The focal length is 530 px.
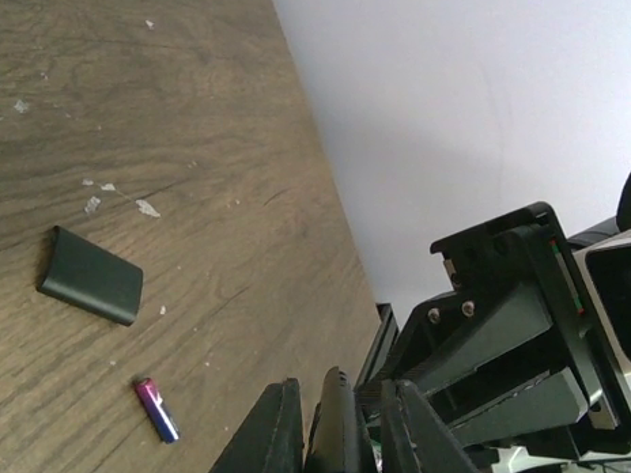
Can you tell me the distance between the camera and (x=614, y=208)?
713 millimetres

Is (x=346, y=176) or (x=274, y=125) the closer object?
(x=274, y=125)

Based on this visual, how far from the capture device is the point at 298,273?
0.577 m

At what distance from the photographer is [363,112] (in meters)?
0.769

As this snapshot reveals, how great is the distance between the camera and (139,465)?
31.4 centimetres

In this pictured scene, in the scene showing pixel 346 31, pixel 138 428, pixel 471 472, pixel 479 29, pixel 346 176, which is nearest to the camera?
pixel 471 472

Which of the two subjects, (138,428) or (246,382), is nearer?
(138,428)

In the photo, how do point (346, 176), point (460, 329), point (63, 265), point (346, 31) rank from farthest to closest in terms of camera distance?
point (346, 176) > point (346, 31) > point (63, 265) > point (460, 329)

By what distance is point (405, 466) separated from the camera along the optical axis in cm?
6.6

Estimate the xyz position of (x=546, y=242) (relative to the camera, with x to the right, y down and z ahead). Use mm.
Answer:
(89, 2, 202)

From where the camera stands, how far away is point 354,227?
2.706 ft

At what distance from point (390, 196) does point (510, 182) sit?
17.3 cm

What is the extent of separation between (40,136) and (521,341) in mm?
275

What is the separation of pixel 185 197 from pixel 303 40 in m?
0.432

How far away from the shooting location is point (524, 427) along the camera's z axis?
184 mm

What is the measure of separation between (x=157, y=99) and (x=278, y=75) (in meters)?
0.276

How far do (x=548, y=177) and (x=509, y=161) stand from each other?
0.192 feet

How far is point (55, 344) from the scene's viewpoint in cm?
28.3

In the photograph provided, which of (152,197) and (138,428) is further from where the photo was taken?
(152,197)

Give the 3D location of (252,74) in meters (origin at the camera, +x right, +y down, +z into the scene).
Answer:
(-0.071, -0.182, 0.596)

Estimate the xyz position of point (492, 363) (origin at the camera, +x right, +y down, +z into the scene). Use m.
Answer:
(0.072, 0.051, 0.214)

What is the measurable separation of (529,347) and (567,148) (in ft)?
1.946

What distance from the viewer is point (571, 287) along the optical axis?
0.661 feet
